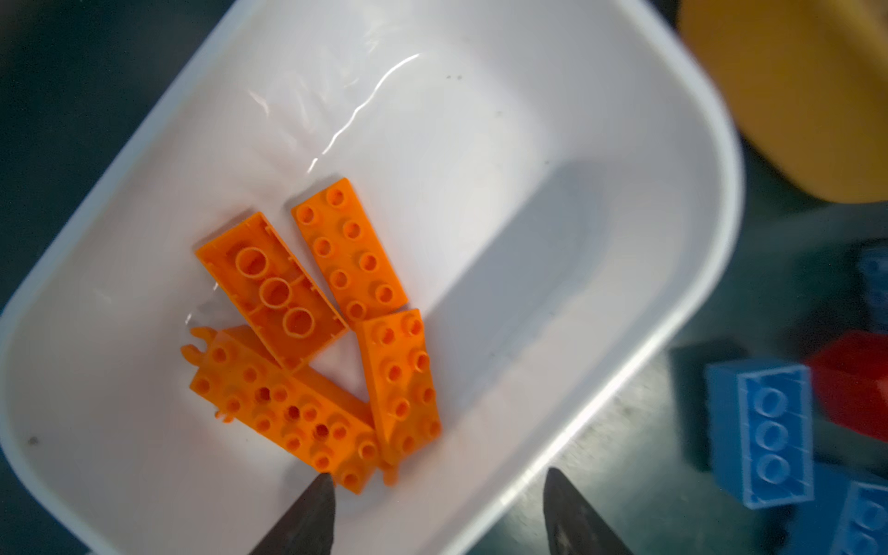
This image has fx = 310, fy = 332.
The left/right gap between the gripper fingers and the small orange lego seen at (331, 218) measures 0.05 metres to the left.
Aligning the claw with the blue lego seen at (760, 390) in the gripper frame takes 0.16 metres to the right and 0.02 metres down.
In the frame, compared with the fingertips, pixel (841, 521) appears lower.
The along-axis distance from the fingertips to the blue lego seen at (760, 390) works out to 0.06 metres.
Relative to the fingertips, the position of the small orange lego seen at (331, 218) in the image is higher.
